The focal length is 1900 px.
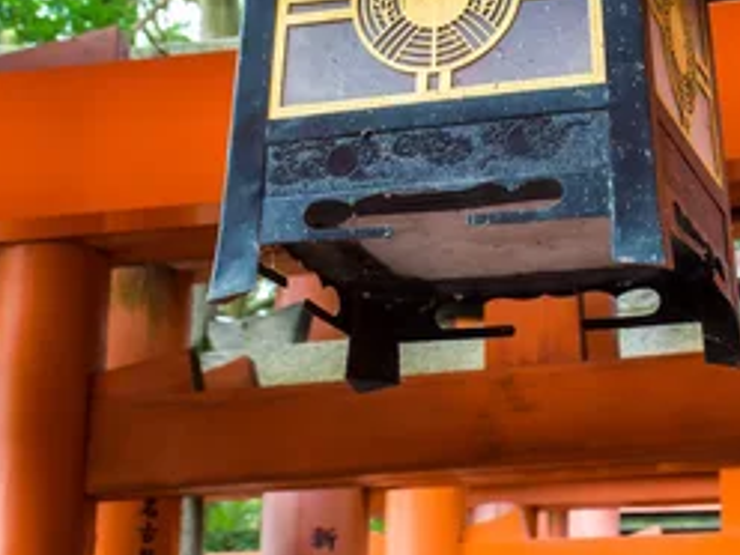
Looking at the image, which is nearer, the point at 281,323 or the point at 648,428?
the point at 648,428

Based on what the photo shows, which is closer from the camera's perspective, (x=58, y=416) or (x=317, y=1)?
(x=317, y=1)

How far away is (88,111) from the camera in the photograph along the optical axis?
466cm

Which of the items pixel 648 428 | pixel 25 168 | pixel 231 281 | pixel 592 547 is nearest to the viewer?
pixel 231 281

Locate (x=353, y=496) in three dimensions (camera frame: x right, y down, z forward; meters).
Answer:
(-0.07, 0.96, 8.39)

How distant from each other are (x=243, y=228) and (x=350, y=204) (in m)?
0.14

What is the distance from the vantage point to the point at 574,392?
19.7ft

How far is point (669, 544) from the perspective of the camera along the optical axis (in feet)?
31.3

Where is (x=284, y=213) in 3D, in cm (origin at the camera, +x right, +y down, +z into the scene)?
(-10, -8, 232)

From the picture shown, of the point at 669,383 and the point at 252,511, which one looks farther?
the point at 252,511

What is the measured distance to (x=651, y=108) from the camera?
2228 millimetres

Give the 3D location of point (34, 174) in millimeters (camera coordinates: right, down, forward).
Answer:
(-819, -252, 4659)

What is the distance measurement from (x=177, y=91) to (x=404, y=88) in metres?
2.37

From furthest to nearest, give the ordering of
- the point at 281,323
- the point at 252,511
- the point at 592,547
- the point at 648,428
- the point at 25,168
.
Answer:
1. the point at 252,511
2. the point at 592,547
3. the point at 281,323
4. the point at 648,428
5. the point at 25,168

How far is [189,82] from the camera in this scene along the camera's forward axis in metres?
4.61

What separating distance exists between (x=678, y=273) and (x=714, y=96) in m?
0.30

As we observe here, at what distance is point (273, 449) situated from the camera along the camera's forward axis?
20.5ft

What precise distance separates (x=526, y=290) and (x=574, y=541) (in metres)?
7.53

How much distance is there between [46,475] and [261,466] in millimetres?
698

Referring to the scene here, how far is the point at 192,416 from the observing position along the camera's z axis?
20.6ft

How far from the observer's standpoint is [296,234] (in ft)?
7.62

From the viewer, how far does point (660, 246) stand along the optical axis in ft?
7.05

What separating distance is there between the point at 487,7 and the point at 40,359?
4348 mm
